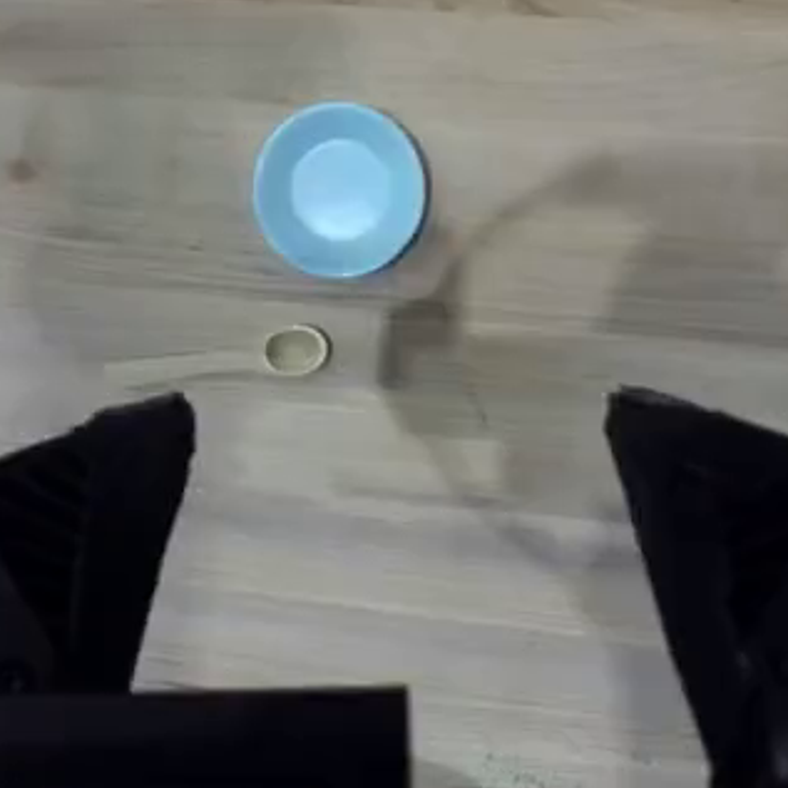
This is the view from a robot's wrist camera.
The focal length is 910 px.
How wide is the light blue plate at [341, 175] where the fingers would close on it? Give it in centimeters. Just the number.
7.9
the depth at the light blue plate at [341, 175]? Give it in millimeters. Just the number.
415
